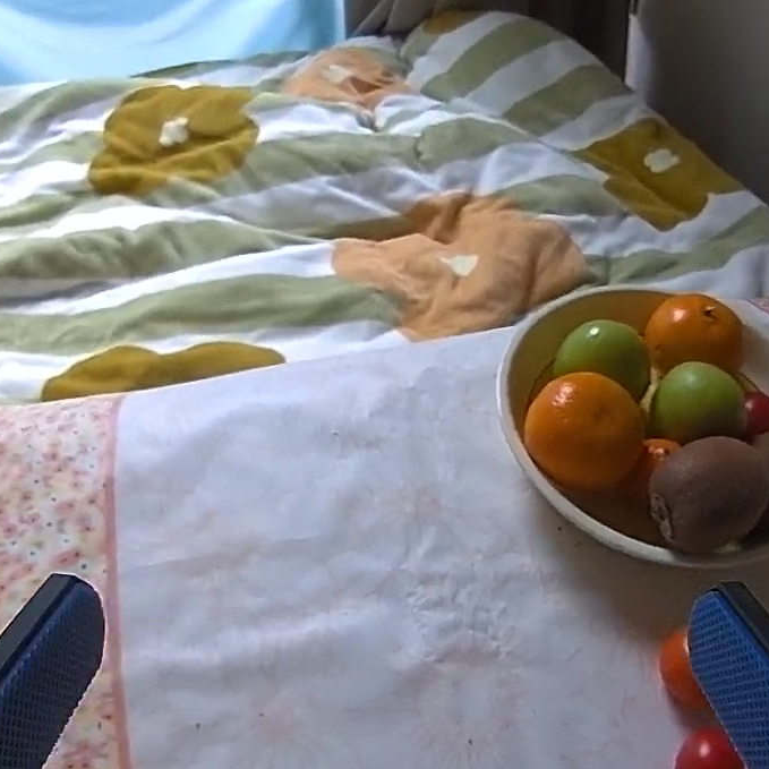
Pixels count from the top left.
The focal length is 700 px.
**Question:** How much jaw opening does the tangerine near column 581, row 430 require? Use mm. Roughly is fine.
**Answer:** approximately 57 mm

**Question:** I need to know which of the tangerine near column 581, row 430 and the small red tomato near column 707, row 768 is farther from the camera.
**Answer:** the tangerine

